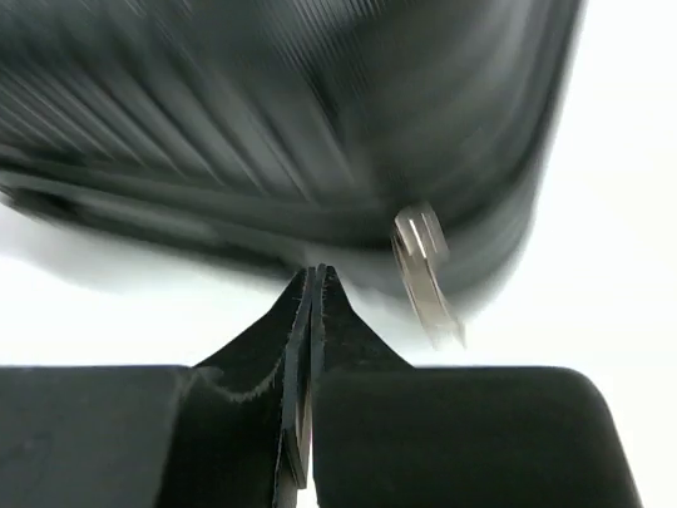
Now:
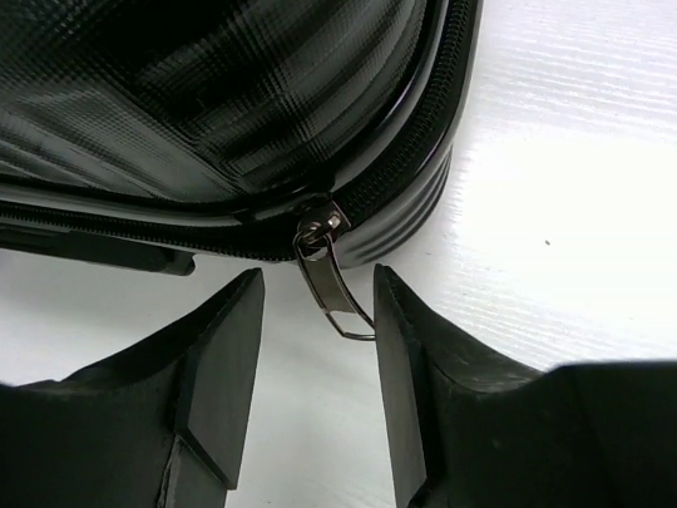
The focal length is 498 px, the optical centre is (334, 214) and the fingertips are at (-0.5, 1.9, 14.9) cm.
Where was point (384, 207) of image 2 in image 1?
[469, 221]
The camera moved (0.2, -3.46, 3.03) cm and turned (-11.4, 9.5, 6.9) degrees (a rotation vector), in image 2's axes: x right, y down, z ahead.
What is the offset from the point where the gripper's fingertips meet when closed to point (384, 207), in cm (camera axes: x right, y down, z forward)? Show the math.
Same point in image 1: (469, 221)
Lens distortion: small
With the camera's turn undone = (469, 221) rotated by (11.4, -9.5, -6.9) degrees = (379, 111)
Parallax in y = 111 − 207 = -96 px
Pixels from centre = 111 − 214 = -103 px
Depth = (focal length × move down − pixels from centre × move ahead) ÷ parallax = (498 × (-3.46) − (-103) × 3.03) ÷ (-96) = (-1723.08 − (-312.09)) ÷ (-96) = -1410.99 ÷ (-96) = 14.7 cm
Right of the camera = (x − centre x) × depth ÷ focal length = (384 − 334) × 14.7 ÷ 498 = 1.5 cm
Down from the camera = (y − centre y) × depth ÷ focal length = (207 − 214) × 14.7 ÷ 498 = -0.2 cm
Offset = (right, down, depth) − fingertips = (1.5, -0.2, 14.7) − (-0.5, 1.9, 14.9) = (2.0, -2.1, -0.2) cm
Is that point where the fingertips would close? maybe
